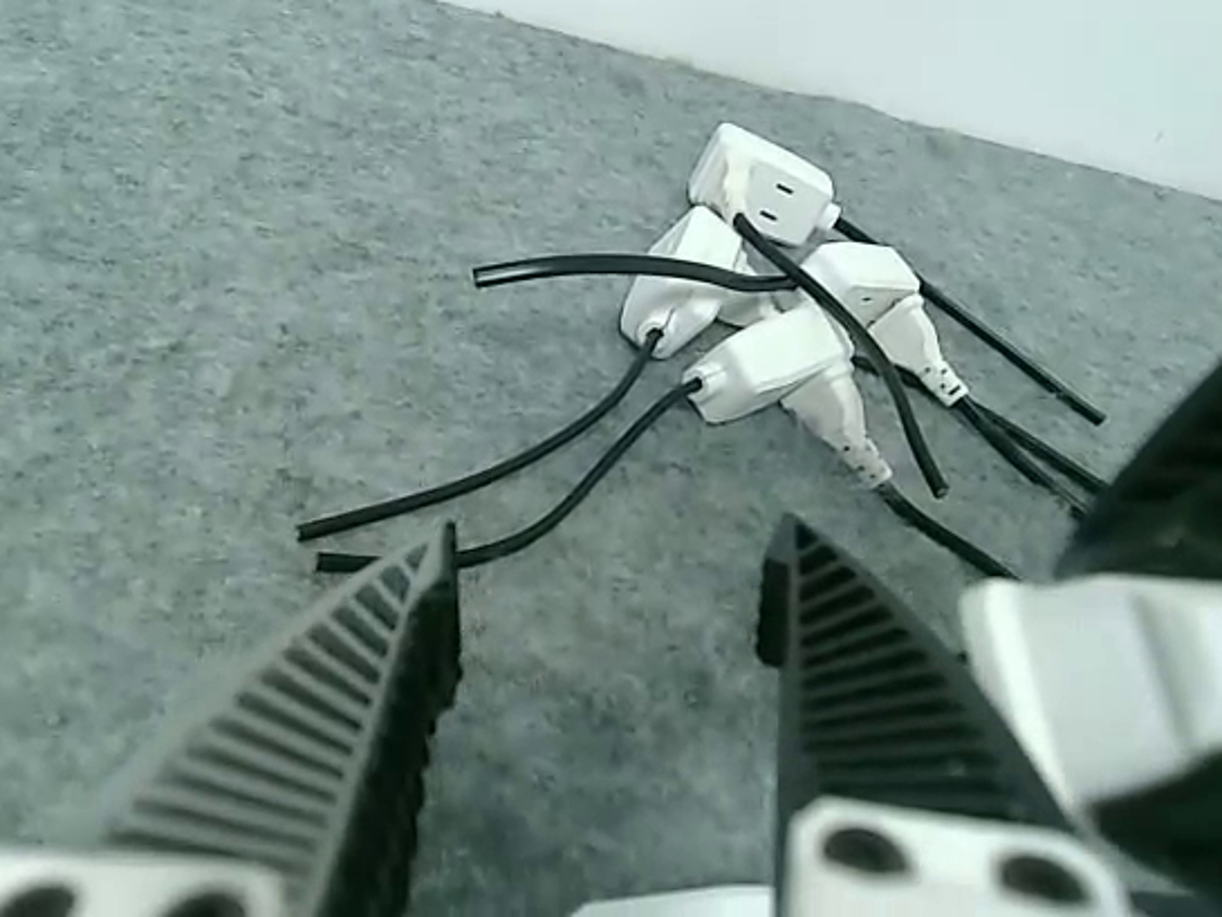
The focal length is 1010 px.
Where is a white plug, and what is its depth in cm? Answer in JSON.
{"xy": [745, 176], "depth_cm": 37.9}
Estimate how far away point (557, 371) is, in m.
0.303
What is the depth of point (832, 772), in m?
0.086
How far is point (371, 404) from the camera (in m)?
0.269
